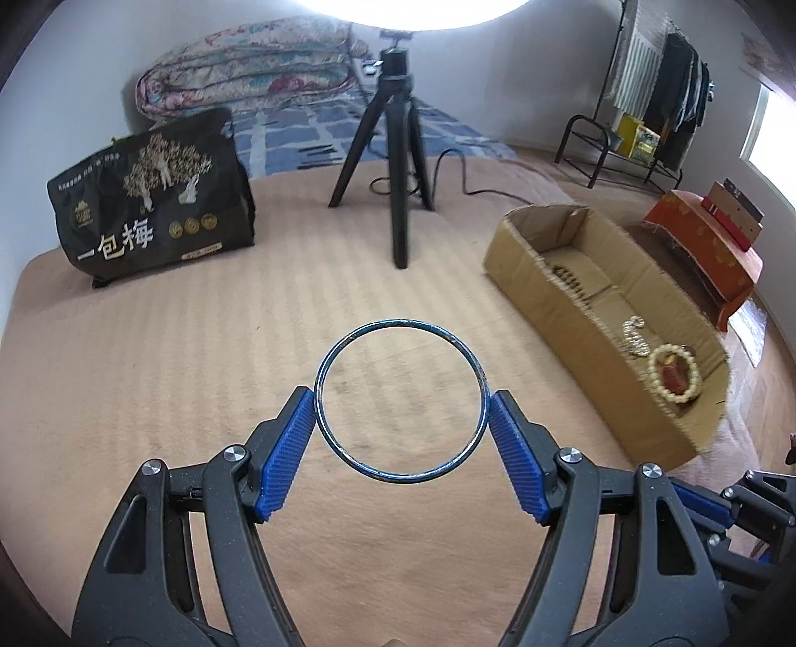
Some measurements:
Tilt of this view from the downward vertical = 39 degrees
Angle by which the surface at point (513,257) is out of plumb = 5 degrees
